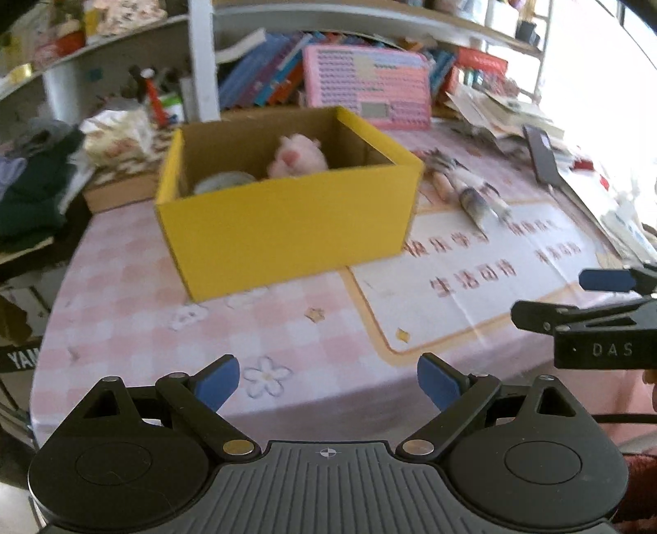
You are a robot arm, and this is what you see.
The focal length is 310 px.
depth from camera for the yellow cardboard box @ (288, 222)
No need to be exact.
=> Depth: 10 inches.
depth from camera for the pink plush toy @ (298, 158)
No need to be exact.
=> Depth: 14 inches.
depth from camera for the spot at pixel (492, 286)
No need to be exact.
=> Depth: 13 inches.
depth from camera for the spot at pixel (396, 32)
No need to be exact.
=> Depth: 27 inches.
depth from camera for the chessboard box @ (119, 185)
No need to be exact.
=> Depth: 15 inches.
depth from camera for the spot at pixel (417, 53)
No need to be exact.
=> Depth: 23 inches.
